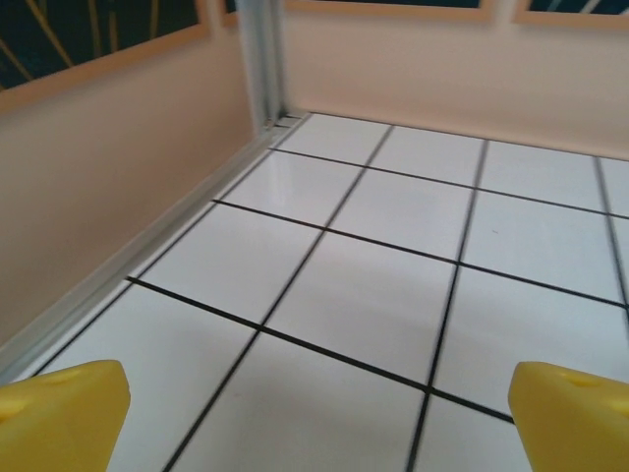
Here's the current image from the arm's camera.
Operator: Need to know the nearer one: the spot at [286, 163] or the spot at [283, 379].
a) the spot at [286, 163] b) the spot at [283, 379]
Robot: b) the spot at [283, 379]
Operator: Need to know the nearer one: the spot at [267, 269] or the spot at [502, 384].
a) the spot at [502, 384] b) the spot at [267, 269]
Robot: a) the spot at [502, 384]
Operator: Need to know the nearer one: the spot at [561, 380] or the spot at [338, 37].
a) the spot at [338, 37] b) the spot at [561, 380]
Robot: b) the spot at [561, 380]
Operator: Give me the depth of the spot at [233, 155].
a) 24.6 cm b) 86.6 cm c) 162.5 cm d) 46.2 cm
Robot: d) 46.2 cm
